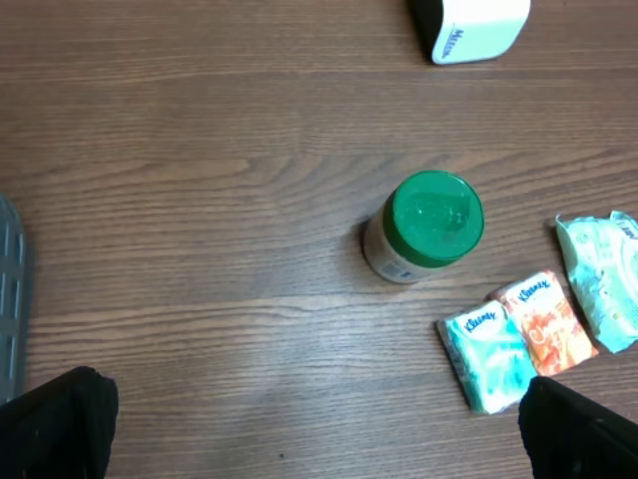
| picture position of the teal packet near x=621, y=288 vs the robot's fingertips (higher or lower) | Higher. |
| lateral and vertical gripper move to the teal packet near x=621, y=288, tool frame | Right 25.5 centimeters; down 12.0 centimeters. |
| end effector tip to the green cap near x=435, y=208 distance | 22.0 centimeters. |
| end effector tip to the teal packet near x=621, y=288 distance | 36.7 centimeters. |
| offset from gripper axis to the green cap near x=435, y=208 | Right 8.1 centimeters; down 3.7 centimeters. |
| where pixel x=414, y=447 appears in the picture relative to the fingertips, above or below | Below. |
